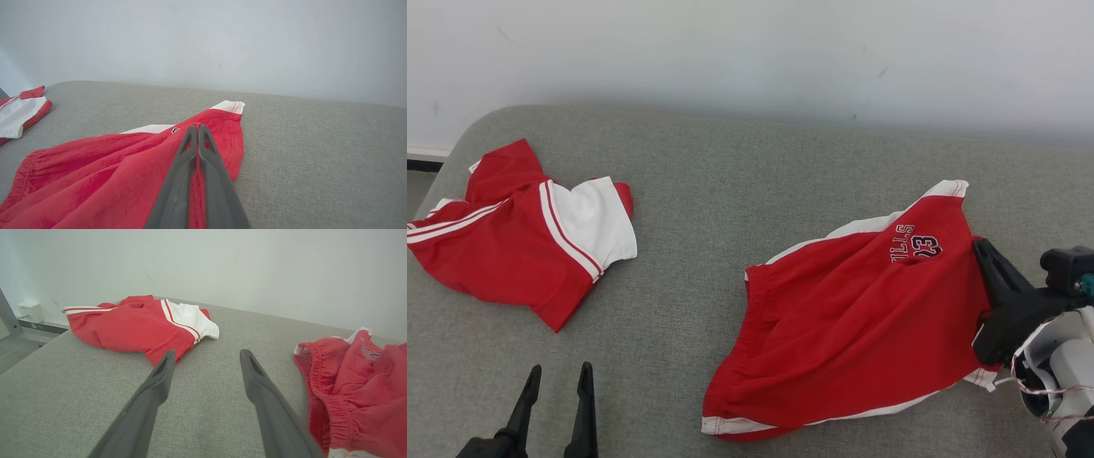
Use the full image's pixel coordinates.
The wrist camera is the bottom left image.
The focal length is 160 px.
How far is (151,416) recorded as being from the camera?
0.234 feet

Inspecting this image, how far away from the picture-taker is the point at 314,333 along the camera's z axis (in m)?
0.370

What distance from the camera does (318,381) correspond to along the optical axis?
21.3 cm

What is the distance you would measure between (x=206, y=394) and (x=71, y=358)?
0.210 meters

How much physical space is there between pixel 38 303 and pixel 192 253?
2.486ft

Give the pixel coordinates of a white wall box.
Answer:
[28,310]

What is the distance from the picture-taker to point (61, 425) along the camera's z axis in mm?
159

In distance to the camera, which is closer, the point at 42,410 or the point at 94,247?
the point at 42,410

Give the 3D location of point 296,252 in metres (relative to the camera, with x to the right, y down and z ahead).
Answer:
(0.301, -0.295, 0.510)

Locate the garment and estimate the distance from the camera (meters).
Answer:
(359, 383), 0.193 meters

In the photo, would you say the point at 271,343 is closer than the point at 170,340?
No

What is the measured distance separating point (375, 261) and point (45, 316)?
1354 mm

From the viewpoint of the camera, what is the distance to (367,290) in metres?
0.532

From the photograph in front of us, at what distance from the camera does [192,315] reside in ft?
1.010

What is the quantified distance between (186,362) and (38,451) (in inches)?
7.20

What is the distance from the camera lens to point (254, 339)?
30.9 centimetres

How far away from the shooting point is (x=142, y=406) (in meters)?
0.067

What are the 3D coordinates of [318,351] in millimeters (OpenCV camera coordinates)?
(175, 13, 236)

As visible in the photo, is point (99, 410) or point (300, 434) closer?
point (300, 434)
